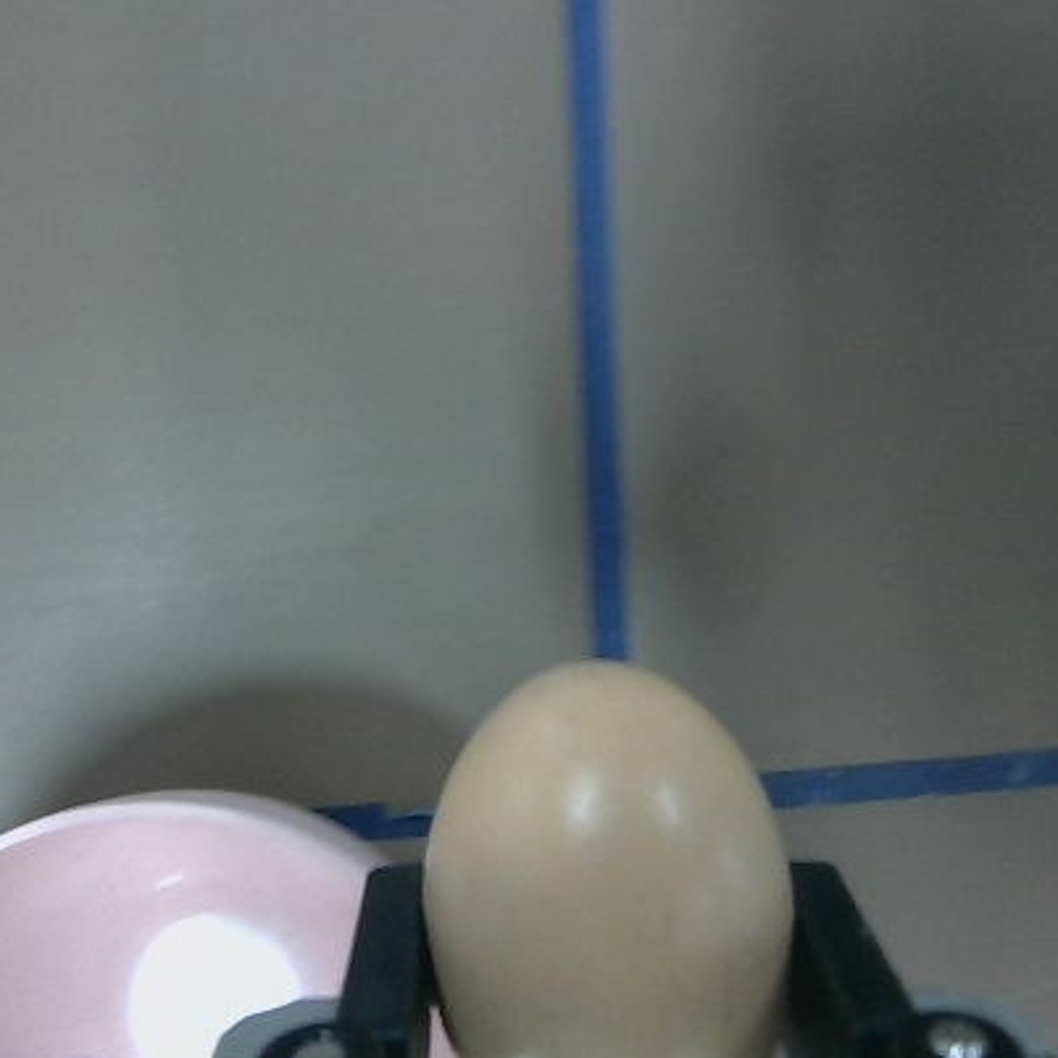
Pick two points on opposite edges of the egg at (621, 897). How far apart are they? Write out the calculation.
Physical size ≈ 4.2 cm
Edges: (425, 897), (788, 897)
Size in pixels = 788 - 425 = 363 px
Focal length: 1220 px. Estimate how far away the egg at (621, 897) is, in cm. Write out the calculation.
Distance = focal length × physical size / size in pixels = 1220 × 4.2 / 363 = 14.1 cm
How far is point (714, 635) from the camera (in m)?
0.322
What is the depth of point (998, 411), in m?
0.319
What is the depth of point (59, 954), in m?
0.309
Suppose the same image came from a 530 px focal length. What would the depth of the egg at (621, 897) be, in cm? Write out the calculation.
Distance = focal length × physical size / size in pixels = 530 × 4.2 / 363 = 6.1 cm
